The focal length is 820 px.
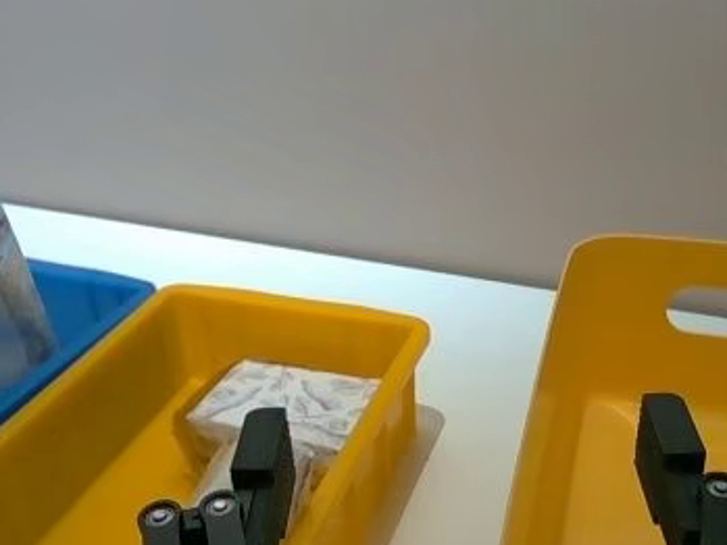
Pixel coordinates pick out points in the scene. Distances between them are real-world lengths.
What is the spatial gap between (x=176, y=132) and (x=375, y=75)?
20.0cm

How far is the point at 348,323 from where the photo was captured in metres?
0.49

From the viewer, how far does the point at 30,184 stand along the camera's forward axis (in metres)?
0.82

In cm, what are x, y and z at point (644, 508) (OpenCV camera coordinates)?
(15.5, 13.0, 43.4)

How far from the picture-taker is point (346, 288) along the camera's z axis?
0.66 meters

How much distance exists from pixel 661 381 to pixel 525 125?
8.33 inches

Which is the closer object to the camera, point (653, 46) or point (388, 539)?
point (388, 539)

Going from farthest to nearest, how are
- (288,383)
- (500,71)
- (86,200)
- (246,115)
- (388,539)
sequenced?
(86,200) > (246,115) > (500,71) > (288,383) > (388,539)

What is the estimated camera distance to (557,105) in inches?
22.71

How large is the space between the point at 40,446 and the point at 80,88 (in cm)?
40.4

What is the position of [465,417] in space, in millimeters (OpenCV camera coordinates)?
(65, 92, 513)

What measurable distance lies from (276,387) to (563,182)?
0.882 feet

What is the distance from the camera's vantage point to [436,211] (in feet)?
2.17

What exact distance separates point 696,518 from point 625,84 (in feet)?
1.49

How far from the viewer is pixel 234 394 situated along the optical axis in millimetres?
483

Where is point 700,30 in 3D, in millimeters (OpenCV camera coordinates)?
(216, -155, 511)

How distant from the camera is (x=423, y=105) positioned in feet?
2.03

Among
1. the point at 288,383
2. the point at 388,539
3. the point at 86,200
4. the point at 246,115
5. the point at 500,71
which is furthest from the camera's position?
the point at 86,200

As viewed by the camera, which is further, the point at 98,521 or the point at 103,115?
the point at 103,115

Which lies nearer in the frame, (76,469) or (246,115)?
(76,469)

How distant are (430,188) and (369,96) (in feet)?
0.28

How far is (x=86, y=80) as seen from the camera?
73.0cm

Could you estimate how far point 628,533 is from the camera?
0.42 meters
